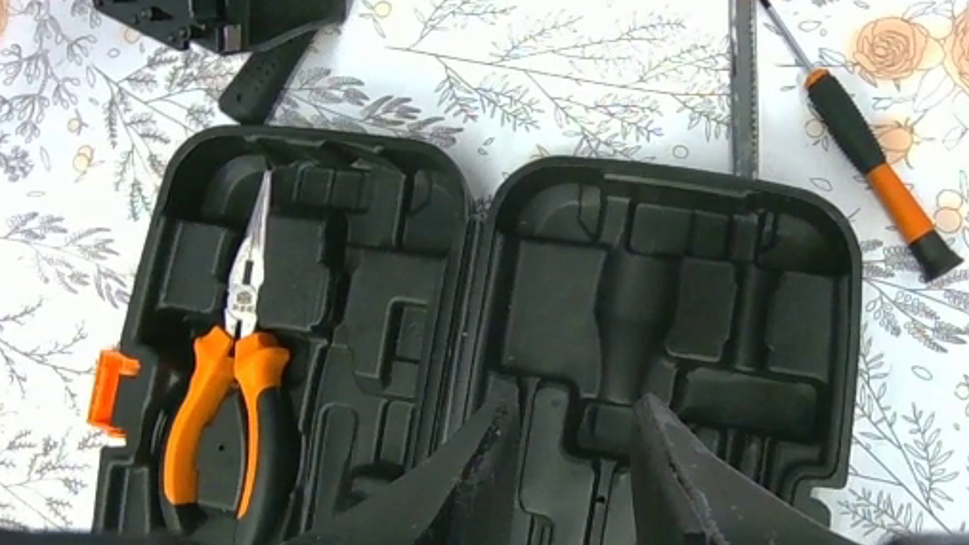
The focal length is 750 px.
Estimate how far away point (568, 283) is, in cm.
30.5
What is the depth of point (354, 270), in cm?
32.2
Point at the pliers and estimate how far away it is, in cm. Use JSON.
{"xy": [239, 354], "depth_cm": 31.7}
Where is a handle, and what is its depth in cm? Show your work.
Pixel: (270, 473)
Edge pixels: (248, 442), (297, 442)
Size in the image = 297 - 248 = 49 px
Physical size: about 2.0 cm
Depth = focal length * physical size / size in the image = 750 * 2.0 / 49 = 30.6 cm
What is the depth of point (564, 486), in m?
0.290
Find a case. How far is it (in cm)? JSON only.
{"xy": [604, 283], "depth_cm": 30.4}
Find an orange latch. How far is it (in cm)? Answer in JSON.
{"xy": [117, 368], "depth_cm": 34.9}
